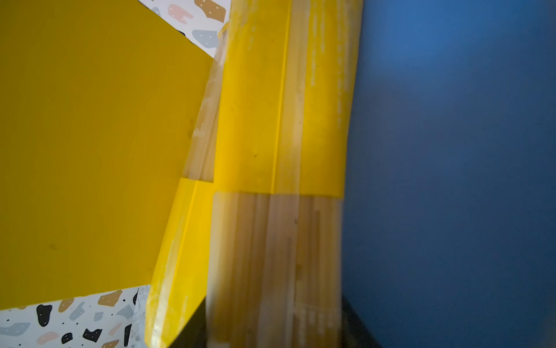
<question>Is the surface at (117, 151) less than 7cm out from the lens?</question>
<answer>No</answer>
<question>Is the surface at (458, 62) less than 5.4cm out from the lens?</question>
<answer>No</answer>
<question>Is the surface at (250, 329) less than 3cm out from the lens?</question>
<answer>No</answer>
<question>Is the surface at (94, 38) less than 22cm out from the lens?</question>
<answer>Yes</answer>
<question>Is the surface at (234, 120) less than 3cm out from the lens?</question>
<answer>No</answer>
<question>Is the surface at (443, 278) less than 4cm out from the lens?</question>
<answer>No</answer>
